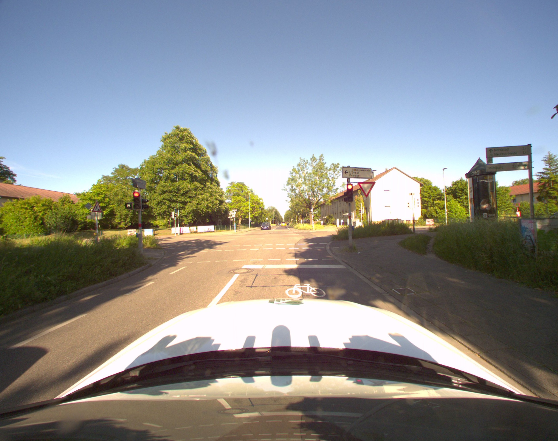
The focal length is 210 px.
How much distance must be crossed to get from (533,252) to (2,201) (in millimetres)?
61232

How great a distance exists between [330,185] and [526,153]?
30840mm

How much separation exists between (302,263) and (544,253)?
577cm

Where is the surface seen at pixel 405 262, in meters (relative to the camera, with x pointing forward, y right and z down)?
(6.65, 3.90, 1.36)

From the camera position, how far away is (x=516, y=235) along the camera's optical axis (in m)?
5.62

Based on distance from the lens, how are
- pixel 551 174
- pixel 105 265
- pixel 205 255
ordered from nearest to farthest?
pixel 105 265
pixel 205 255
pixel 551 174

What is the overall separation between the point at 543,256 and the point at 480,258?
3.90 feet

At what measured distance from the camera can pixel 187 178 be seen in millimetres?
30659

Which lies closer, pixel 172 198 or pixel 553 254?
pixel 553 254

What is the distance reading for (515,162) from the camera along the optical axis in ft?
17.1

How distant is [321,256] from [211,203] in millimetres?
23911

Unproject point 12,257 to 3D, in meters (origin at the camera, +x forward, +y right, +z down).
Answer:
(5.72, -7.40, 1.04)

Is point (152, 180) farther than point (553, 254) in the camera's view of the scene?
Yes

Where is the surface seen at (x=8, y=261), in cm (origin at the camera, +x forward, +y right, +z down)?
(525, -691, 106)

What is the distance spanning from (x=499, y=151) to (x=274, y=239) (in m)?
13.2

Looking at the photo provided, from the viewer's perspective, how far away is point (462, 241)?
6348mm

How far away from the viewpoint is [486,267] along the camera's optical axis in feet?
17.3

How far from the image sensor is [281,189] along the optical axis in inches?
1536

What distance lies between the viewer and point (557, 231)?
4948 millimetres

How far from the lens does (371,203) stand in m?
36.5

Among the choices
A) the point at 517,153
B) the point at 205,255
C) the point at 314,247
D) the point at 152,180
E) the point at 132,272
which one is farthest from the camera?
the point at 152,180

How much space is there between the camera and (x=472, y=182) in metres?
15.9

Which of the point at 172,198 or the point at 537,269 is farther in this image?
the point at 172,198
